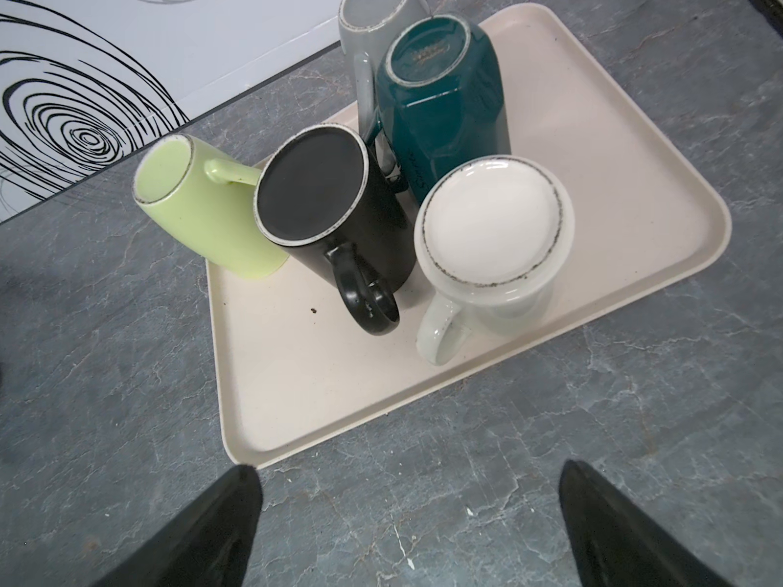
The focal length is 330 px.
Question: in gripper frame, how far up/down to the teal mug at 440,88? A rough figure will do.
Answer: up by 10 cm

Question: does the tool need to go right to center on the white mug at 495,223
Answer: yes

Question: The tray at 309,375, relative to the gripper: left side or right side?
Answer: left

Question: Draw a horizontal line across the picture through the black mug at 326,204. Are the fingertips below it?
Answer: yes

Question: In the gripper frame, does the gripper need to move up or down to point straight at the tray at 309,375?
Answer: down

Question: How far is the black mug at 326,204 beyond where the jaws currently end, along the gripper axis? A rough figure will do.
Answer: 13 cm

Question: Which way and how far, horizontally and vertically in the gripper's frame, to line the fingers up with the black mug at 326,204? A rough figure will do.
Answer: left by 5 cm, then up by 5 cm

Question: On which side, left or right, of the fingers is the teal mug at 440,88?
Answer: right

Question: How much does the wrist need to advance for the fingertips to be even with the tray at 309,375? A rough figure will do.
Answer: 15 cm

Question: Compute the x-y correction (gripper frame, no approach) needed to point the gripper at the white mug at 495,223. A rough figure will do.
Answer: right by 4 cm, then up by 4 cm

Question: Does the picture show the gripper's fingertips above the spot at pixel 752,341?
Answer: no

